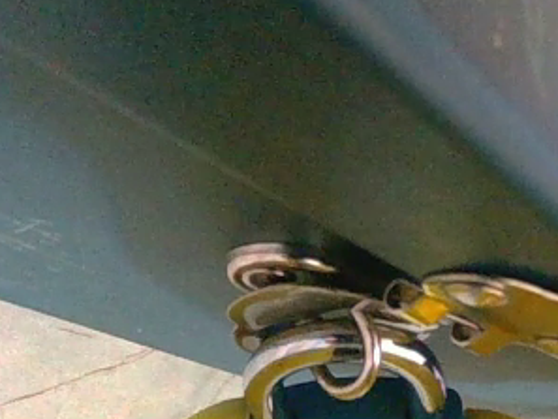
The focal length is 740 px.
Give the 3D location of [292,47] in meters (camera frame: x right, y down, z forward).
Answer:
(0.001, -0.010, 0.044)

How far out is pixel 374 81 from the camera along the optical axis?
0.151 feet

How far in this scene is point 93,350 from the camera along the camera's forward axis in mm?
150

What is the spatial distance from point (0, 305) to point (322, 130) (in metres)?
0.10

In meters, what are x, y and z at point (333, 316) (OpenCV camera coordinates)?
(0.006, 0.012, 0.085)

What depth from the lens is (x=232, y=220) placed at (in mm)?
78

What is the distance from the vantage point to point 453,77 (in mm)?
48

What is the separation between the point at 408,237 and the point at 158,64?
0.091ft

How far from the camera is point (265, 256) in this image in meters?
0.08

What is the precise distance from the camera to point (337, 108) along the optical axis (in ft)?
0.16

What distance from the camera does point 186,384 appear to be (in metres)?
0.17

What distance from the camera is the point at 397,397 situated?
8.9 centimetres

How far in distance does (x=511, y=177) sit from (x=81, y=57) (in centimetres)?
3.1

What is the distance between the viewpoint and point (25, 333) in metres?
0.14

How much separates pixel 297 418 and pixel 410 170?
0.149ft

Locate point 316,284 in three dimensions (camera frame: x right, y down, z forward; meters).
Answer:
(0.004, 0.008, 0.082)
